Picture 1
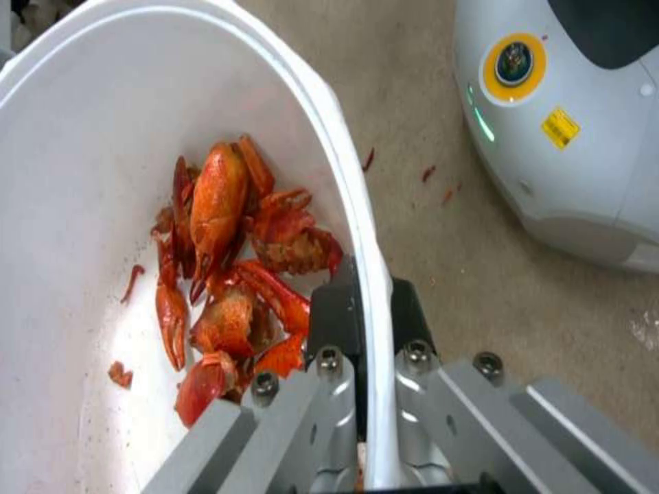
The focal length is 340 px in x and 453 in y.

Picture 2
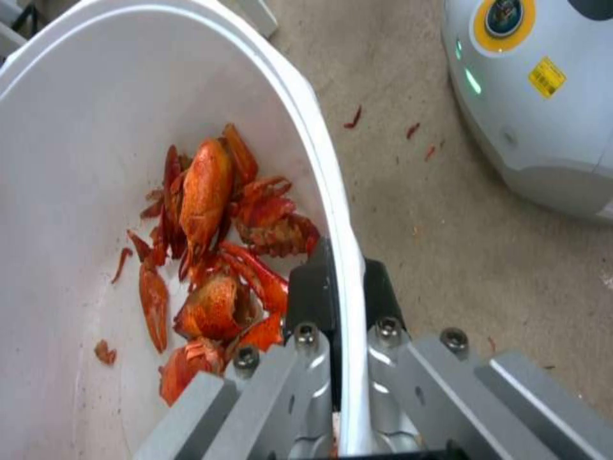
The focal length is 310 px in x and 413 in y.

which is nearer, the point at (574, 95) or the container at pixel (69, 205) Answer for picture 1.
The container at pixel (69, 205).

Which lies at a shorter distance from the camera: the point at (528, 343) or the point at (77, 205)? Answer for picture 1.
The point at (77, 205).

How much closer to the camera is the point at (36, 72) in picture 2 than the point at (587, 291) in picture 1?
48.7 cm.

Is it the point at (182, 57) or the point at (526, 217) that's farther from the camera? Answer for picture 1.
The point at (526, 217).

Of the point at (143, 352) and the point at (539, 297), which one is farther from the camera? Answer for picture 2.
The point at (539, 297).

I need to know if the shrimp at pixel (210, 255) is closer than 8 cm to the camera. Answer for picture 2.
No.

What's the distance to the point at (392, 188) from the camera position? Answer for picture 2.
About 81.3 cm.

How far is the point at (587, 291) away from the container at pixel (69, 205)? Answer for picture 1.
About 78.3 cm.

